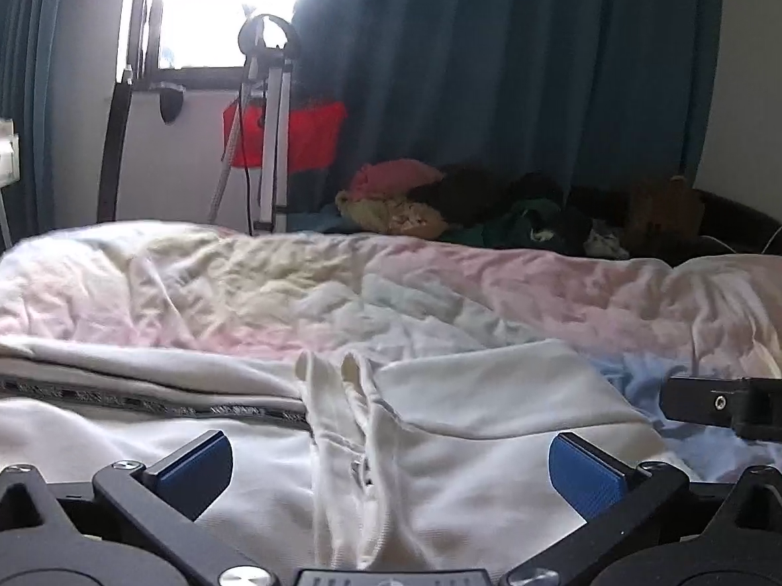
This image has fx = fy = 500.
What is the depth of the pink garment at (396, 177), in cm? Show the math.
Physical size: about 28.6 cm
Endpoints: (350, 185), (440, 170)
Size in pixels = sqrt((440 - 350)^2 + (185 - 170)^2) = 91 px
Depth = focal length * physical size / size in pixels = 500 * 28.6 / 91 = 157.1 cm
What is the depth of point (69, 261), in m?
0.52
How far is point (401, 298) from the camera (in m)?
0.62
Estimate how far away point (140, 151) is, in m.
1.57
